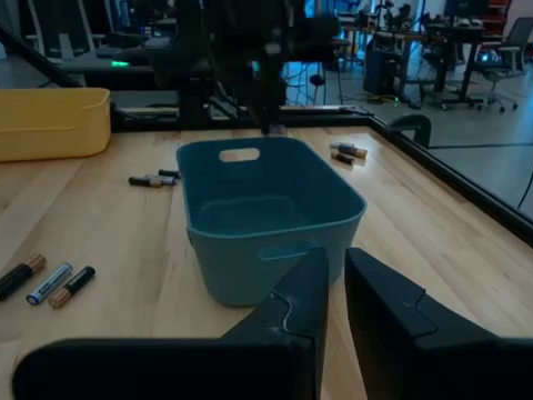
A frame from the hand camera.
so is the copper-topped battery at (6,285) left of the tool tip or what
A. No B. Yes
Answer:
B
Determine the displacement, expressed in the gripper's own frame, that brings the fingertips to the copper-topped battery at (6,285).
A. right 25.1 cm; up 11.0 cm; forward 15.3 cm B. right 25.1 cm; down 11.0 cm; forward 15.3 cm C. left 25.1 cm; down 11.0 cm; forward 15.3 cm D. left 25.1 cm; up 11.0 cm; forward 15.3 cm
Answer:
C
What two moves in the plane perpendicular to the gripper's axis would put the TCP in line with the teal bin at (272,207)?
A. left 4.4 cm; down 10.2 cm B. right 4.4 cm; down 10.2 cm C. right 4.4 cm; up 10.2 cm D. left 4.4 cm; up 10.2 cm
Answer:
A
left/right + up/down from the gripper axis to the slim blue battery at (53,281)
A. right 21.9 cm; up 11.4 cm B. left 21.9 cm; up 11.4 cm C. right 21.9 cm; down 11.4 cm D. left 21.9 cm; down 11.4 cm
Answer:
D
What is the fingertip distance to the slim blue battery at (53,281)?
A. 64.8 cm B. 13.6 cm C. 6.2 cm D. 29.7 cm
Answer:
D
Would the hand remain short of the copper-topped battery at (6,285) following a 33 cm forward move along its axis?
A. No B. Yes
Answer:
A
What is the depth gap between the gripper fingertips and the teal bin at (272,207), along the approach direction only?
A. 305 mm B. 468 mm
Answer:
A
